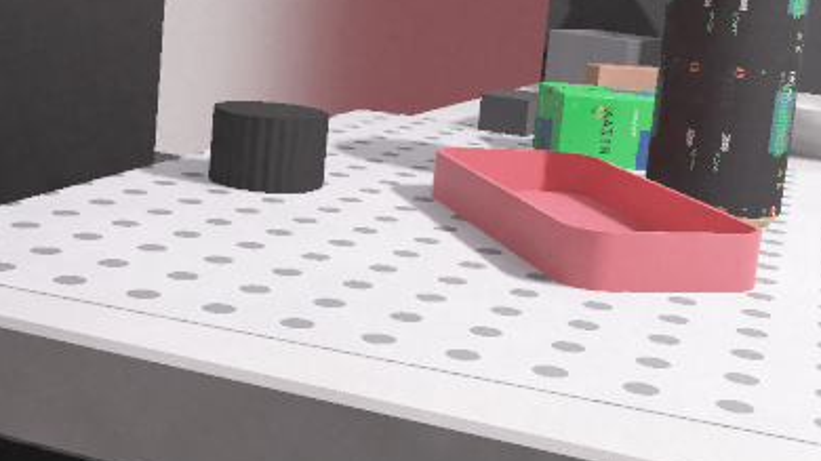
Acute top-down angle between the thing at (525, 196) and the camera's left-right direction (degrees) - 73°
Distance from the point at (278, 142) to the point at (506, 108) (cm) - 22.6 centimeters
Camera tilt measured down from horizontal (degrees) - 13°
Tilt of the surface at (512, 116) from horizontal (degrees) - 90°
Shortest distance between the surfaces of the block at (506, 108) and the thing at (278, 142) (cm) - 18.9 centimeters
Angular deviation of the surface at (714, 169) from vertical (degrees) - 0°
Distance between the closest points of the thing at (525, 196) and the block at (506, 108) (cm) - 15.2 centimeters
